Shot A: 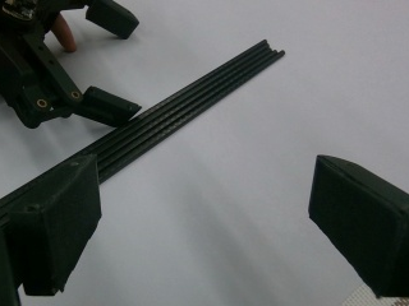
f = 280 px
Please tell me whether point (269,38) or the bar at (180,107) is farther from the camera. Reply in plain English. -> Point (269,38).
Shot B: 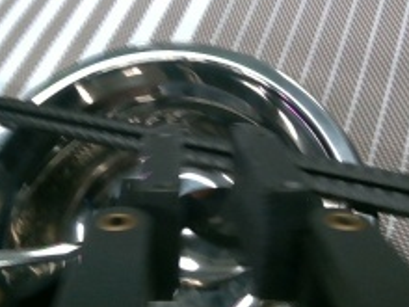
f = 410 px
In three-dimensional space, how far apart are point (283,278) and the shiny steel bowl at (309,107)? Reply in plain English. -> Roughly 7.4 cm.
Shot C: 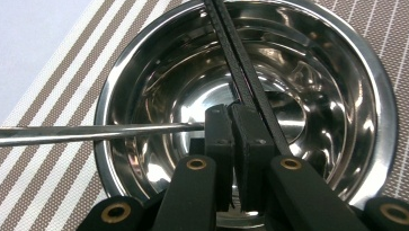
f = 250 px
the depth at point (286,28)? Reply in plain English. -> 13.3 cm or so.
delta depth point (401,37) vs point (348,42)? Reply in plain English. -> Point (401,37) sits 4.7 cm further back.
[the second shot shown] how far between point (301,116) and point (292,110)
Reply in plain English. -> I get 0.4 cm.
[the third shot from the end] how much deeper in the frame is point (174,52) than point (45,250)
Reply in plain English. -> Around 17.3 cm, I think.
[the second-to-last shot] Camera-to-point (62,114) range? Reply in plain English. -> The camera is 14.0 cm from point (62,114).
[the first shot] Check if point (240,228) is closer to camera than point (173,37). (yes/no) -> yes
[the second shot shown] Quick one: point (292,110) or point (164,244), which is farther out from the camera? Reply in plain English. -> The more distant is point (292,110).
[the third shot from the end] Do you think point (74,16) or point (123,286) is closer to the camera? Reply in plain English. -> point (123,286)
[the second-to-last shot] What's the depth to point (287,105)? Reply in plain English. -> That's 13.9 cm.
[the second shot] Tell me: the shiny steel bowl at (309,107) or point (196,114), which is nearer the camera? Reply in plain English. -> Looks like the shiny steel bowl at (309,107).
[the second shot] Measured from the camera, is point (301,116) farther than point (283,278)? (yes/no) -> yes
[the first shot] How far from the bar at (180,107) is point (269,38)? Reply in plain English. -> Around 10.2 cm, point to point.
